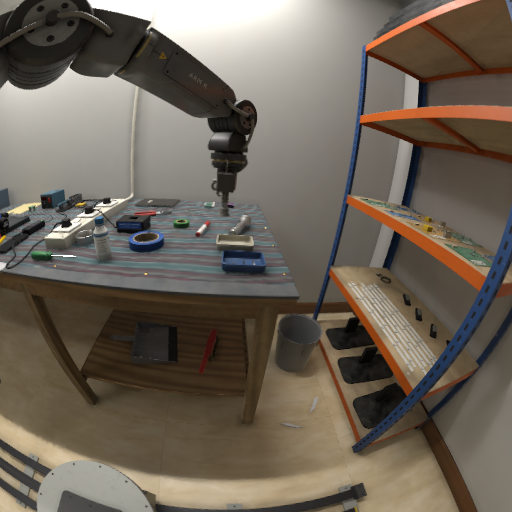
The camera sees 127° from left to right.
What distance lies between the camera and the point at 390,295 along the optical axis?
1051mm

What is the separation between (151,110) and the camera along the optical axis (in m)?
1.001

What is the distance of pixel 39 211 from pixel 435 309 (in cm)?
224.8

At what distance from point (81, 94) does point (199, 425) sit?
1.926 metres

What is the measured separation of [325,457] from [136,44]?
4.433ft

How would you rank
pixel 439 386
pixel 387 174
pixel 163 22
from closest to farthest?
pixel 439 386
pixel 163 22
pixel 387 174

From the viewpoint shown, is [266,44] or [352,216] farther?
[352,216]

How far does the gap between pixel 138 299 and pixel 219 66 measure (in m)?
1.211

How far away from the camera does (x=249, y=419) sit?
85.8 centimetres

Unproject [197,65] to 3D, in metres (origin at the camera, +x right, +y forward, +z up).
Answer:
(-0.084, 0.245, 0.275)

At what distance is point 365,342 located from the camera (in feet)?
4.226

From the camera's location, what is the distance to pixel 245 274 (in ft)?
1.854

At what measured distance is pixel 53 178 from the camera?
105.5 centimetres

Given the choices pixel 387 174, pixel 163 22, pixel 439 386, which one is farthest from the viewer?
pixel 387 174

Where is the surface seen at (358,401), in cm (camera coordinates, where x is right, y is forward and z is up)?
(50.3, 89.9, -71.5)

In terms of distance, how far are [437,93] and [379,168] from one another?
0.642 m

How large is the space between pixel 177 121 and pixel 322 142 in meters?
0.820

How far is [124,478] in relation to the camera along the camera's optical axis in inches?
15.39

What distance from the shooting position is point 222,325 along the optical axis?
47.64 inches

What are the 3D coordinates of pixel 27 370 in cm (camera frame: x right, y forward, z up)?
(-136.6, 76.3, -68.4)

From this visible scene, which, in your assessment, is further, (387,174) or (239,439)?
(387,174)

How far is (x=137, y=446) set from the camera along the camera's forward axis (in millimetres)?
666
